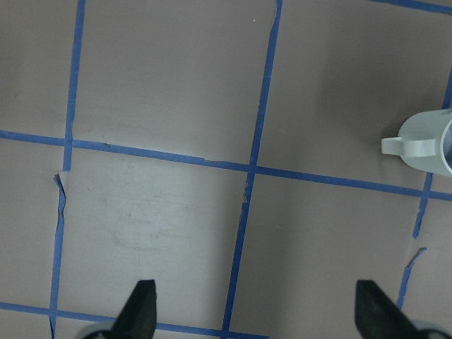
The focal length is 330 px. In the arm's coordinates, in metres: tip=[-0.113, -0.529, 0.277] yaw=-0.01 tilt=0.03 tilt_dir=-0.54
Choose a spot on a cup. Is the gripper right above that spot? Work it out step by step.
Cup: at (422, 144)
Going straight down, the gripper lands at: (231, 188)
Offset right in the image ≈ 0.204 m
Offset up in the image ≈ 0.060 m
Image right, in the arm's axes = (cos(yaw), sin(yaw)) = (cos(-0.01), sin(-0.01)) = (1.000, -0.010)
Image up, in the arm's axes = (-sin(yaw), cos(yaw)) = (0.010, 1.000)
Move = offset right * image right + offset up * image up = 0.204 * (1.000, -0.010) + 0.060 * (0.010, 1.000) = (0.205, 0.058) m
Goal = tip + move = (-0.113, -0.529) + (0.205, 0.058) = (0.092, -0.471) m
Distance to move = sqrt(0.205^2 + 0.058^2) = 0.213 m
Lined up (within 0.02 m)? 0.213 >= 0.02, so no
